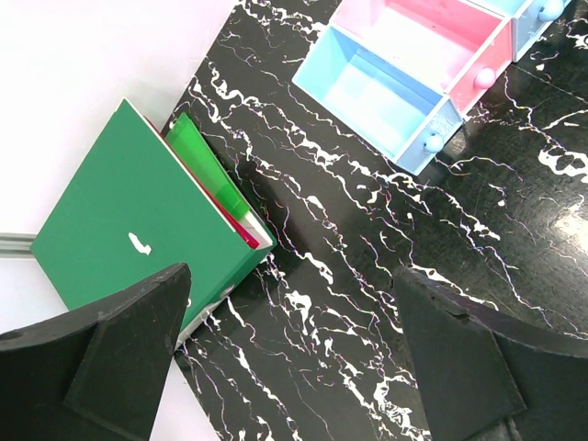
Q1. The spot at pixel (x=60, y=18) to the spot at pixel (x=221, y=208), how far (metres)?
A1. Approx. 0.311 metres

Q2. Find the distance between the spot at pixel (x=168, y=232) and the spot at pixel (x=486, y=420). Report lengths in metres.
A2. Approx. 0.437 metres

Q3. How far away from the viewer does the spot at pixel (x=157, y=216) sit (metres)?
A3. Approx. 0.467 metres

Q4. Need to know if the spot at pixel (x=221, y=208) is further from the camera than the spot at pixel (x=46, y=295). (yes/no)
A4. No

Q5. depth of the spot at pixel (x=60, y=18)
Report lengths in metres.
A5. Approx. 0.441 metres

